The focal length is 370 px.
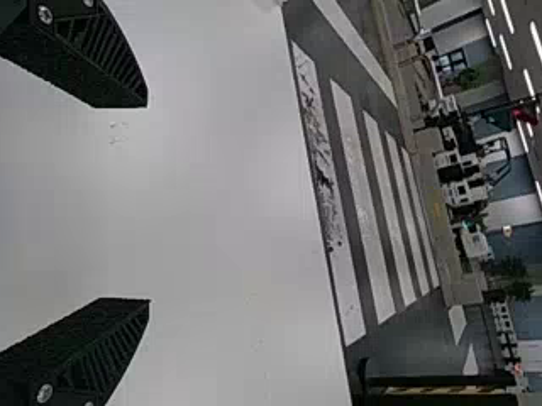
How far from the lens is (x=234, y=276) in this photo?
40.8 centimetres

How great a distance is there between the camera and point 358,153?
361.4 centimetres

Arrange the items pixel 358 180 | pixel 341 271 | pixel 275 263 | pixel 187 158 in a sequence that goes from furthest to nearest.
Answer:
pixel 358 180, pixel 341 271, pixel 275 263, pixel 187 158

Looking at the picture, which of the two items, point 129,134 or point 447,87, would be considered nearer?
point 129,134

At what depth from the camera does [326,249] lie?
96.97 inches

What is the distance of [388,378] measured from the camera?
246.1 cm

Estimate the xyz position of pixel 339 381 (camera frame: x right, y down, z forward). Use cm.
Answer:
(10.4, 27.1, 55.3)

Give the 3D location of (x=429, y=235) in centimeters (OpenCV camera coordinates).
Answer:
(262.7, 54.9, 600.2)

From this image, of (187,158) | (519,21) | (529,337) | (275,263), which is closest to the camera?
(187,158)

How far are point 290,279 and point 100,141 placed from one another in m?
0.30

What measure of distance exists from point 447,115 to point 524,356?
10080mm

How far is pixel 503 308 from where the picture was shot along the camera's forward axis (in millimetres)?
13164

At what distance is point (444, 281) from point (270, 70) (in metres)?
6.32

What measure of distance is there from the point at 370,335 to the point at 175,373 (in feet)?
8.98

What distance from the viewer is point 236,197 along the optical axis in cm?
44.7

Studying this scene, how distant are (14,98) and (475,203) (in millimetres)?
10471

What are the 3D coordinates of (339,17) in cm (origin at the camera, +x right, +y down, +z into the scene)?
(82.7, -223.5, 437.4)

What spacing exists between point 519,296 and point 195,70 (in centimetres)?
1560.8

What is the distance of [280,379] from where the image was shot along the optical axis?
0.43 metres

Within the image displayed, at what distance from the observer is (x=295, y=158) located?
0.61m

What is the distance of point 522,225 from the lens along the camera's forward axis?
514.58 inches

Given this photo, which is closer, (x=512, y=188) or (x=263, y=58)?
(x=263, y=58)

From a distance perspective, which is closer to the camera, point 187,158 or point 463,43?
point 187,158
